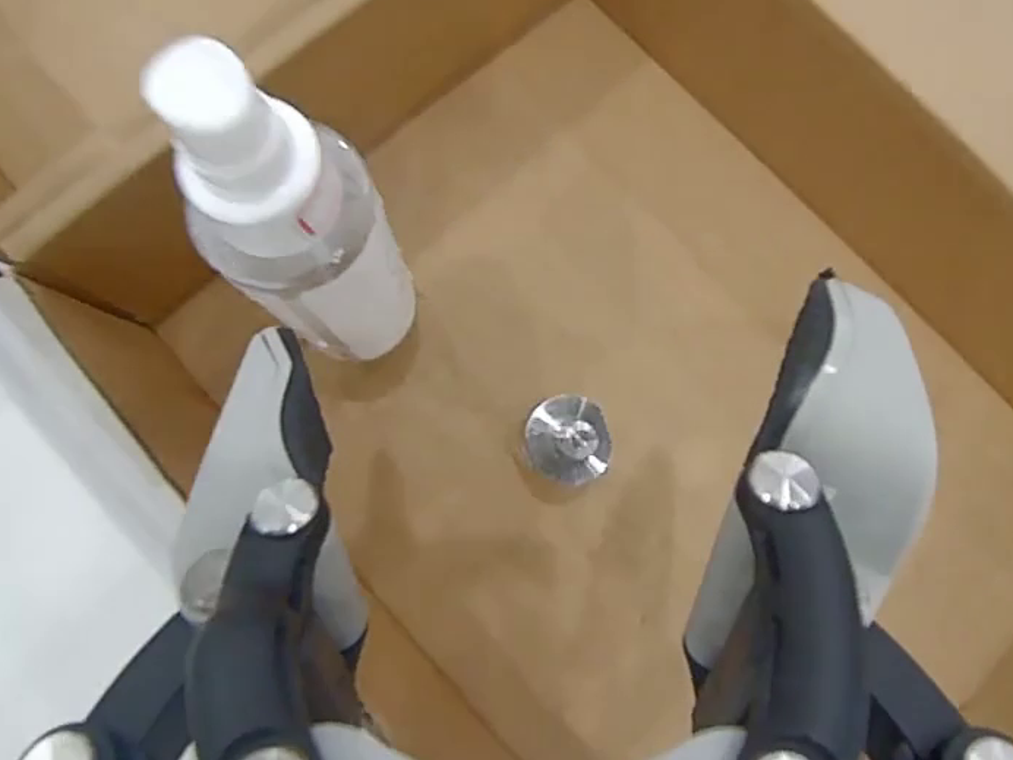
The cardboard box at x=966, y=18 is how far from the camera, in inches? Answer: 8.7 inches.
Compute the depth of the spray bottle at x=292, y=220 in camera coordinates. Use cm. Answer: 13.3 centimetres.
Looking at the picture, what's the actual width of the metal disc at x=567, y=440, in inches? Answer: 1.1 inches.
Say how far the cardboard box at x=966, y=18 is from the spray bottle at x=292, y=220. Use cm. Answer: 22.0 centimetres.
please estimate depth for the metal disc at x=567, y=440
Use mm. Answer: 221 millimetres.
